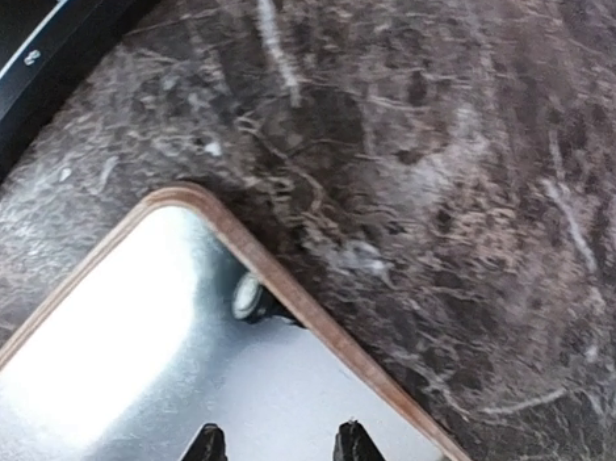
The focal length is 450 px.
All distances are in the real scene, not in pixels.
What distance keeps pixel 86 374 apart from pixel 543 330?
0.166m

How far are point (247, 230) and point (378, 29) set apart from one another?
7.0cm

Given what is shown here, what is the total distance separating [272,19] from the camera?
0.116 m

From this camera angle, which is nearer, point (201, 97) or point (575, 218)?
point (201, 97)

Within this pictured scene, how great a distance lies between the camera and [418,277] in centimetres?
14.1

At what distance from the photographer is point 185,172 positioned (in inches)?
4.82

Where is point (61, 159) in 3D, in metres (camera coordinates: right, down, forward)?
(-0.071, -0.020, 0.116)

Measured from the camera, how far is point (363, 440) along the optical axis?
0.278 ft

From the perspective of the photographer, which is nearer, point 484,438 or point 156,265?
point 156,265

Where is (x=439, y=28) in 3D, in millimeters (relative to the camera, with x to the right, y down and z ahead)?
(41, -61, 124)

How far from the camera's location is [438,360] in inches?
5.92

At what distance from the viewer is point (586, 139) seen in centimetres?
14.0

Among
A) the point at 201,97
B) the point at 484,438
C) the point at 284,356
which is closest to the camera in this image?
the point at 201,97

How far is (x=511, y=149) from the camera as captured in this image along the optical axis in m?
0.136

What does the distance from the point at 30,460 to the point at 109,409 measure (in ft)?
0.159

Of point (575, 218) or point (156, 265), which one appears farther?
point (575, 218)

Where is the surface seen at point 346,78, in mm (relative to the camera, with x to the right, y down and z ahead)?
(11, -43, 123)

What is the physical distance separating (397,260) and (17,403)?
0.465ft

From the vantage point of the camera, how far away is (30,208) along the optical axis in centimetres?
11.7

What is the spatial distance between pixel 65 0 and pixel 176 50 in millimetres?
34

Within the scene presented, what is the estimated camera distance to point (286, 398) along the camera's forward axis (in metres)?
0.144

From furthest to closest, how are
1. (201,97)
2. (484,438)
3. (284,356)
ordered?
1. (484,438)
2. (284,356)
3. (201,97)

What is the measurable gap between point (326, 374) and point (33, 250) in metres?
0.102
